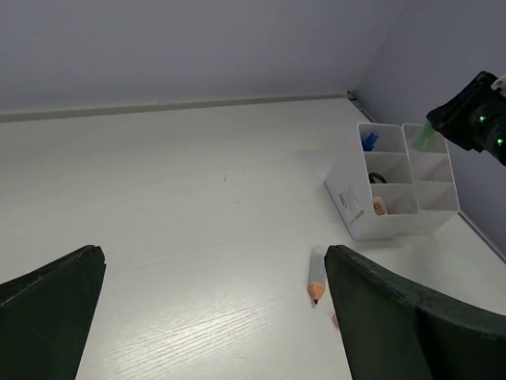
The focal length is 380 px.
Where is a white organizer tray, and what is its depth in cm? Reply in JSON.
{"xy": [419, 193], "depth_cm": 66.5}
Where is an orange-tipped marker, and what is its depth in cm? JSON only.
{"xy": [316, 287], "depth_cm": 53.9}
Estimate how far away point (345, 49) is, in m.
0.872
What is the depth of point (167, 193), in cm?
59.0
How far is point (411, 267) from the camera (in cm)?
63.3
